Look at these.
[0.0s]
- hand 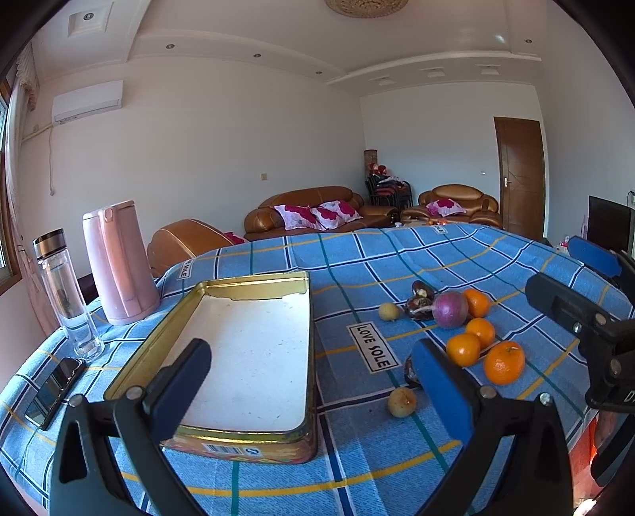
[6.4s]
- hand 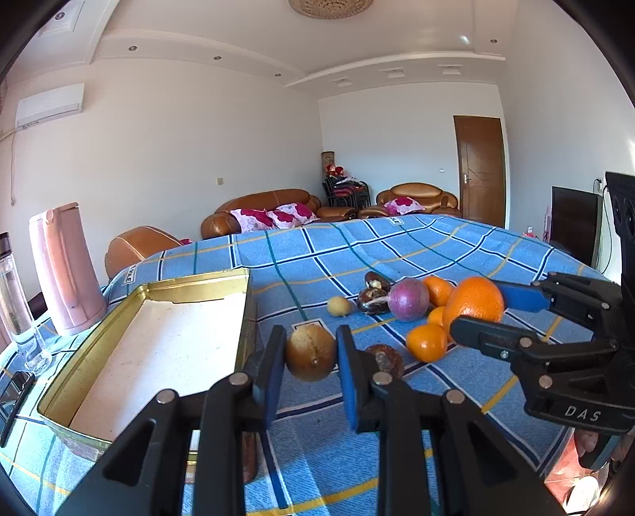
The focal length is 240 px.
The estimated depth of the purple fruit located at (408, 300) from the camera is 24.7 cm.
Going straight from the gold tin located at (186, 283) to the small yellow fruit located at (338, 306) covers 23.4 cm.
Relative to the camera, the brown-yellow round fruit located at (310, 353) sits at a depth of 10.2 cm.
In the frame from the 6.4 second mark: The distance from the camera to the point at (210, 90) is 228.0 cm.
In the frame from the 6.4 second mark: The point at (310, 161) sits 414.1 cm from the camera.
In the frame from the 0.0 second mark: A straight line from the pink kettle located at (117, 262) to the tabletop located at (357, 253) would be 46.0 cm long.
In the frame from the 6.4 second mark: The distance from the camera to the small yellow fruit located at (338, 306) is 28.9 cm.
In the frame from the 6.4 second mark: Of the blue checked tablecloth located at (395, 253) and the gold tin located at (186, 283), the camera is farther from the blue checked tablecloth.
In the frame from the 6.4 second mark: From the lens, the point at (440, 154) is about 338.4 cm away.
